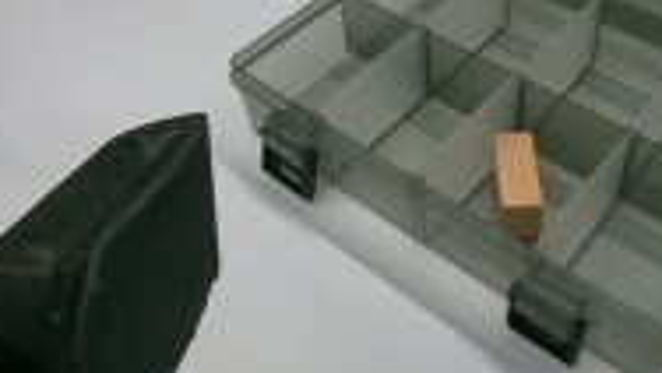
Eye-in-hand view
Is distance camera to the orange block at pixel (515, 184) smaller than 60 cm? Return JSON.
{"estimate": true}
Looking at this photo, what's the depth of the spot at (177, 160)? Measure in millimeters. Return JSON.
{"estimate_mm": 83}
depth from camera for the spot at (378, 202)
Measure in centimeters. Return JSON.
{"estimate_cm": 29.2}
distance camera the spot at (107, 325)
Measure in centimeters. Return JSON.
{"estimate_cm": 7.1}
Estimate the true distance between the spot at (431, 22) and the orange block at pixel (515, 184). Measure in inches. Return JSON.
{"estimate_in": 3.3}
